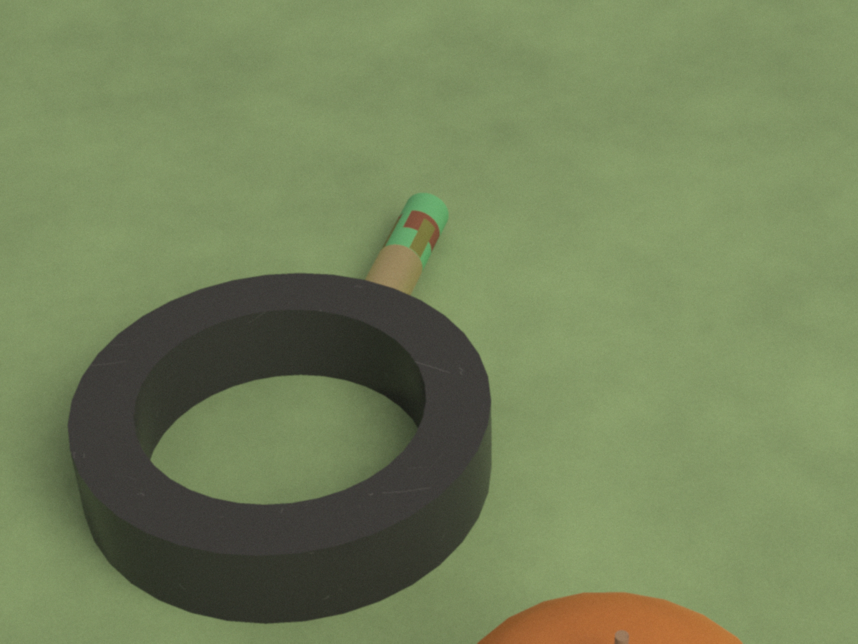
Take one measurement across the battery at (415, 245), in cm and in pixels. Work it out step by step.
Real size ≈ 1.4 cm
Edges: (390, 233), (430, 253)
Size in the image = √((430 - 390)² + (253 - 233)²) = 45 px
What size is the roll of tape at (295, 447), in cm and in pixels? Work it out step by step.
Real size ≈ 10.5 cm
Edges: (72, 461), (490, 435)
Size in the image = √((490 - 72)² + (461 - 435)²) = 419 px
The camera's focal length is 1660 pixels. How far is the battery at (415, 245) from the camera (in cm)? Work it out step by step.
Depth = focal length · real size / size in the image = 1660 · 1.4 / 45 = 51.6 cm
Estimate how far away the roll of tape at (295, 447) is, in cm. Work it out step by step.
Depth = focal length · real size / size in the image = 1660 · 10.5 / 419 = 41.6 cm
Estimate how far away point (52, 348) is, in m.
0.49
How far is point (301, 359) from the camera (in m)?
0.47
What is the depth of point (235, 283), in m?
0.47
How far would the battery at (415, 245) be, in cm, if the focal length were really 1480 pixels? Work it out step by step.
Depth = focal length · real size / size in the image = 1480 · 1.4 / 45 = 46.0 cm
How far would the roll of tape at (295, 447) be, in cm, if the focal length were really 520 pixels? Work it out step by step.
Depth = focal length · real size / size in the image = 520 · 10.5 / 419 = 13.0 cm
